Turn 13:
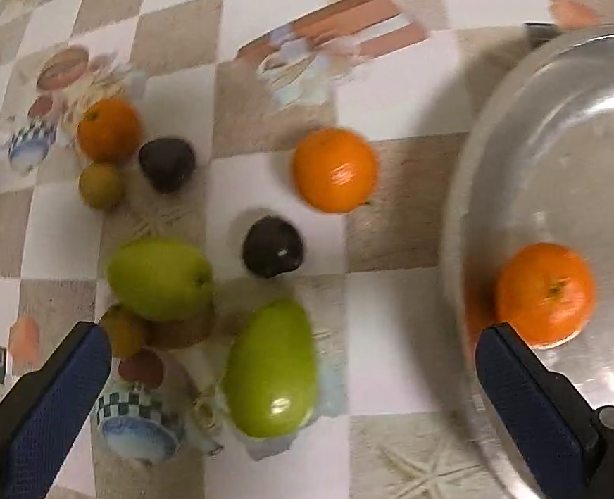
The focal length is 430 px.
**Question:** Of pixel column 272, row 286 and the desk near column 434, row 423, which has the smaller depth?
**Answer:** desk near column 434, row 423

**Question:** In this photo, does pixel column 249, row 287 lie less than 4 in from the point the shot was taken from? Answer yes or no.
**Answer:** no

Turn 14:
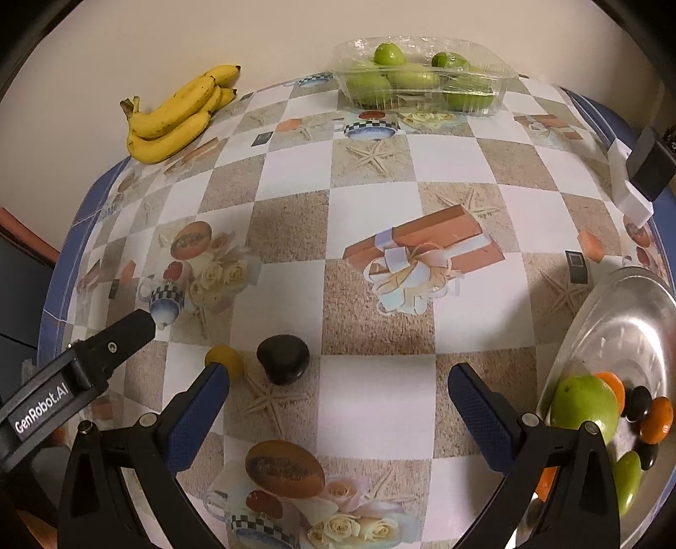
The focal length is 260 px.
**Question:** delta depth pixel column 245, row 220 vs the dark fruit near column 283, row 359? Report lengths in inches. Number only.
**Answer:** 2.7

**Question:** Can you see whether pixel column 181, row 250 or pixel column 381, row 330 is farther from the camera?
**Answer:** pixel column 181, row 250

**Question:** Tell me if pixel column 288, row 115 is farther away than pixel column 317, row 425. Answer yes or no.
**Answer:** yes

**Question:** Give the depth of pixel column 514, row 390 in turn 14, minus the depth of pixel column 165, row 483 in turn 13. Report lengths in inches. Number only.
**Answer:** -2.6

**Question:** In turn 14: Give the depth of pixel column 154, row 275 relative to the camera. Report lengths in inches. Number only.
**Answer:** 8.1

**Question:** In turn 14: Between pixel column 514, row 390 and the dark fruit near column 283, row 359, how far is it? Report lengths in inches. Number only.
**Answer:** 5.3

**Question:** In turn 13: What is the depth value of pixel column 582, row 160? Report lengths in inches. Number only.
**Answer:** 6.7

